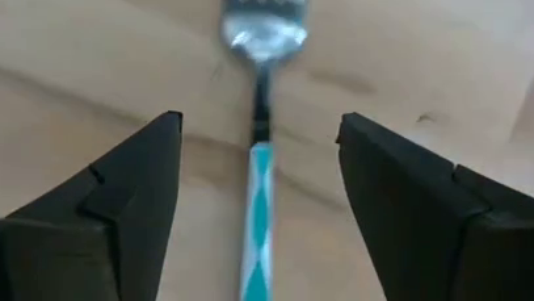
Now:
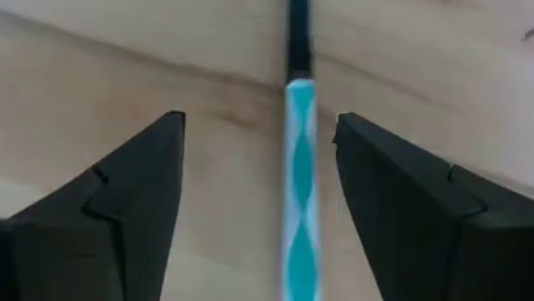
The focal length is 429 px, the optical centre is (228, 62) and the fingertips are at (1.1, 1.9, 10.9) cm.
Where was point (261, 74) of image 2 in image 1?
[230, 139]
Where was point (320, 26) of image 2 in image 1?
[276, 105]
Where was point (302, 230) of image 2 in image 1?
[258, 270]
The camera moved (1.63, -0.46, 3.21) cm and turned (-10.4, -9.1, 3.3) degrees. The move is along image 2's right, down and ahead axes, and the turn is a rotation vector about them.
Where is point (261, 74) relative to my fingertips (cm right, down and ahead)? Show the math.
In image 1: (230, 139)
Lens distortion: small
Corrected for the turn = (230, 139) rotated by (10.4, 9.1, -3.3) degrees = (301, 59)
Shift in x = 301 - 261 = 40 px
Pixels from centre = 301 - 228 = 73 px
Depth = (focal length × move right - pixels from centre × move ahead) / shift = (429 × 1.63 - 73 × 3.21) / 40 = (699.27 - 234.33) / 40 = 464.94 / 40 = 11.6 cm
Right of the camera = (x - centre x) × depth / focal length = (261 - 228) × 11.6 / 429 = 0.9 cm
Down from the camera = (y - centre y) × depth / focal length = (74 - 62) × 11.6 / 429 = 0.3 cm
From the fingertips = (right, down, depth) - fingertips = (0.9, 0.3, 11.6) - (1.1, 1.9, 10.9) = (-0.2, -1.6, 0.7) cm
Is that point where the fingertips would close? maybe
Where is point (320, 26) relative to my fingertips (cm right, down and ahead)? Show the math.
In image 1: (276, 105)
Lens distortion: small
Corrected for the turn = (276, 105) rotated by (10.4, 9.1, -3.3) degrees = (347, 22)
Shift in x = 347 - 320 = 27 px
Pixels from centre = 347 - 228 = 119 px
Depth = (focal length × move right - pixels from centre × move ahead) / shift = (429 × 1.63 - 119 × 3.21) / 27 = (699.27 - 381.99) / 27 = 317.28 / 27 = 11.8 cm
Right of the camera = (x - centre x) × depth / focal length = (320 - 228) × 11.8 / 429 = 2.5 cm
Down from the camera = (y - centre y) × depth / focal length = (26 - 62) × 11.8 / 429 = -1.0 cm
From the fingertips = (right, down, depth) - fingertips = (2.5, -1.0, 11.8) - (1.1, 1.9, 10.9) = (1.4, -2.9, 0.9) cm
Is that point where the fingertips would close? no
